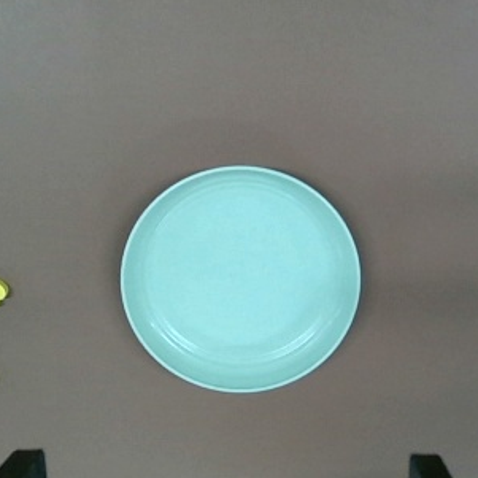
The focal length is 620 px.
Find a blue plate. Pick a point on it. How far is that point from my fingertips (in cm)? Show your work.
Where the fingertips would meet: at (233, 467), depth ≈ 16.4 cm
Blue plate: at (240, 264), depth ≈ 52.7 cm
Forward = object depth - fingertip depth = 52.7 - 16.4 = 36.3 cm
Right of the fingertips ≈ -1.8 cm
Down from the fingertips ≈ -4.2 cm
Distance = √(forward² + right² + down²) = √(36.3² + (-1.8)² + (-4.2)²) = 36.6 cm
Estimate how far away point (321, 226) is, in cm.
51.5
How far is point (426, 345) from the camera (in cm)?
55.6
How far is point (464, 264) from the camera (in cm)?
53.6
